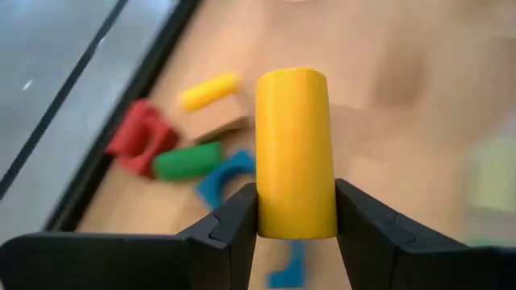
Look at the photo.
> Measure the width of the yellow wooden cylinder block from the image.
2.8 cm
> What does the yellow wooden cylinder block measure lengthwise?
5.9 cm
